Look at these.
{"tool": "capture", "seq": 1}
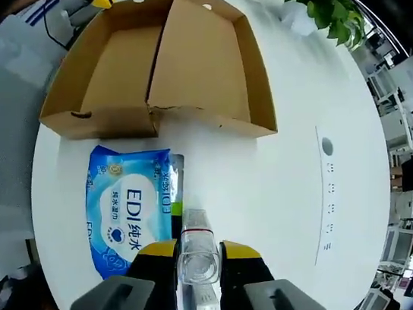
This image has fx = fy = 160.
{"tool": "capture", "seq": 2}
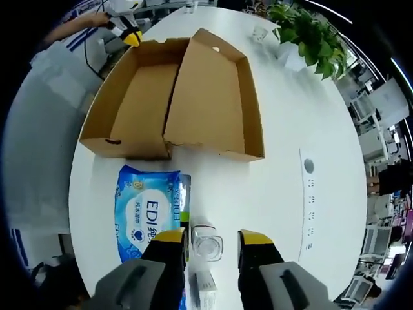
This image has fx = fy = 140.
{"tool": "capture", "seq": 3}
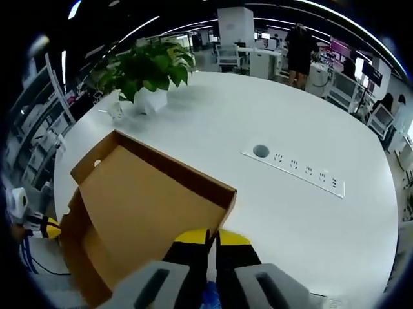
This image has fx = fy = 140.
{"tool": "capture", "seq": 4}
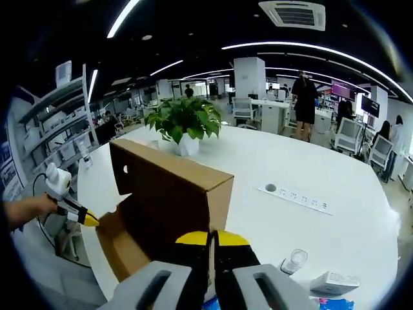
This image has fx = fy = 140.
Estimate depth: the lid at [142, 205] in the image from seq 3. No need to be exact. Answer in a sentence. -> The scene depth at the lid at [142, 205] in the image from seq 3 is 168 millimetres.
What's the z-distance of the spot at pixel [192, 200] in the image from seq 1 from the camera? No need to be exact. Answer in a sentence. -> The spot at pixel [192, 200] in the image from seq 1 is at a depth of 209 millimetres.
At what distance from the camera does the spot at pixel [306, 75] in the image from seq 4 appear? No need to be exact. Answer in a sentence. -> The scene depth at the spot at pixel [306, 75] in the image from seq 4 is 1639 millimetres.
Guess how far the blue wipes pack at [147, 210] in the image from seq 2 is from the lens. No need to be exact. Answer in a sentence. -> The blue wipes pack at [147, 210] in the image from seq 2 has a depth from the camera of 182 millimetres.
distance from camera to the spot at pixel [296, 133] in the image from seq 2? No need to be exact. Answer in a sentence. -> As far as I can tell, the spot at pixel [296, 133] in the image from seq 2 is 306 millimetres from the camera.
